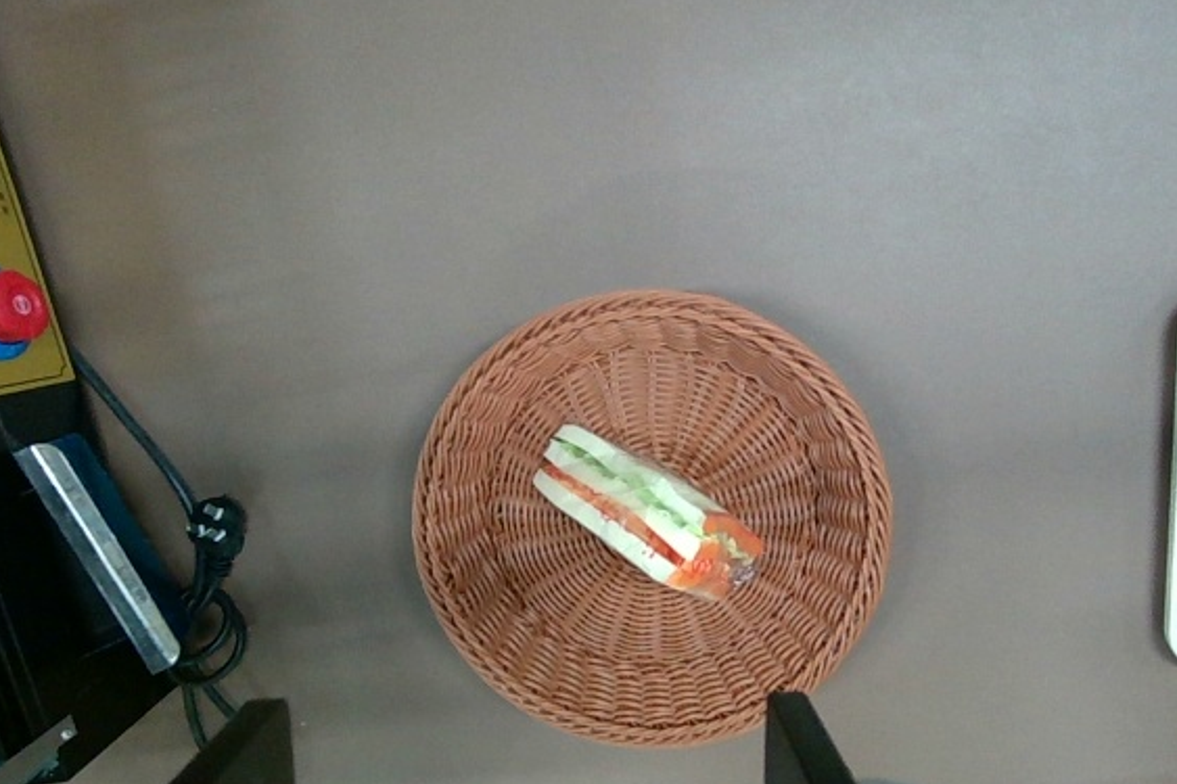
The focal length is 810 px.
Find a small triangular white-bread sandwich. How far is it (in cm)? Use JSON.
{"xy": [649, 506], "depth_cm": 44.5}
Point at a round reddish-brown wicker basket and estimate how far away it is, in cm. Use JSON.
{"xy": [504, 617], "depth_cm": 54.5}
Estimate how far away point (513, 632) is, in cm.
54.5
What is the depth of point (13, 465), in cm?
47.0
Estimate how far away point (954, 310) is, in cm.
51.3
